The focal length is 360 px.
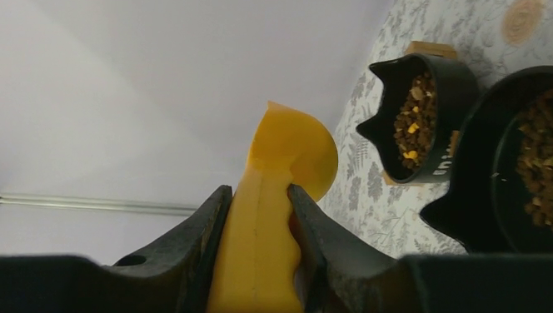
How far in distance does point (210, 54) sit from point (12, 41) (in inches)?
13.83

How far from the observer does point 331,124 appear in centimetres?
81.1

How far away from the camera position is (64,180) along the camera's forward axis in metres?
1.007

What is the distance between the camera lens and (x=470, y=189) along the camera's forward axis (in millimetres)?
269

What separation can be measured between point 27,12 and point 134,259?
26.52 inches

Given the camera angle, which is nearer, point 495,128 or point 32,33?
point 495,128

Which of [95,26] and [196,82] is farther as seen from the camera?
[196,82]

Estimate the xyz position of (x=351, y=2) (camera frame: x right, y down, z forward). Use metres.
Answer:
(0.118, -0.242, 0.564)

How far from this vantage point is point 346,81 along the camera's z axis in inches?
27.73

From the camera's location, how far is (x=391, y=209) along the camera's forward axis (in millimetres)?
491

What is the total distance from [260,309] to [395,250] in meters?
0.437

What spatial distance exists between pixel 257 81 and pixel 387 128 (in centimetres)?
35.2

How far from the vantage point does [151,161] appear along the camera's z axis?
36.56 inches

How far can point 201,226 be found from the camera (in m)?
0.096

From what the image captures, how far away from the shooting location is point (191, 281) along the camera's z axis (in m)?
0.067

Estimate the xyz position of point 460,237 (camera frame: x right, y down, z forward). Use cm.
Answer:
(12.5, 5.5, 25.2)

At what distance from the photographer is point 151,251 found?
8.0 cm

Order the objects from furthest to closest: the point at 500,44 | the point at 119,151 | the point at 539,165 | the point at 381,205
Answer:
the point at 119,151 → the point at 381,205 → the point at 500,44 → the point at 539,165

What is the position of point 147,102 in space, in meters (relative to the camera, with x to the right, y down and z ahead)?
(-0.271, -0.113, 0.744)

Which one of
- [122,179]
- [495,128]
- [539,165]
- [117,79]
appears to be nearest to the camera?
[539,165]

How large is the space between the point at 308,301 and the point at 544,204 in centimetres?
20.5

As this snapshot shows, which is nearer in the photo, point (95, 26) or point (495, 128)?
point (495, 128)

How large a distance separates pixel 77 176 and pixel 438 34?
38.06 inches
